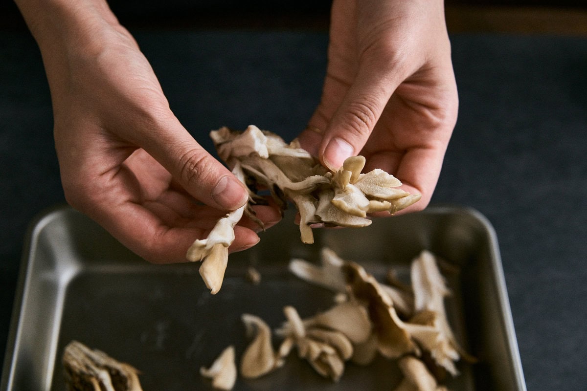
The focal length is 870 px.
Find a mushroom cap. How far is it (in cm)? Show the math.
Pixel: (379, 312)
Opposite edges: (349, 262), (404, 353)
Span in the image = sqrt((404 - 349)^2 + (353 - 262)^2) = 106 px
Actual span: about 5.9 cm
Depth = focal length * actual span / span in the image = 870 * 5.9 / 106 = 48.4 cm
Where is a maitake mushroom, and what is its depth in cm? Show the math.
Pixel: (295, 188)
Opposite edges: (188, 250), (395, 178)
Span in the image = sqrt((395 - 188)^2 + (250 - 178)^2) = 219 px
Actual span: about 9.9 cm
Depth = focal length * actual span / span in the image = 870 * 9.9 / 219 = 39.3 cm
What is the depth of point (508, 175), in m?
0.59
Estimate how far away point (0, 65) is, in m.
0.63
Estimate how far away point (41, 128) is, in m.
0.60
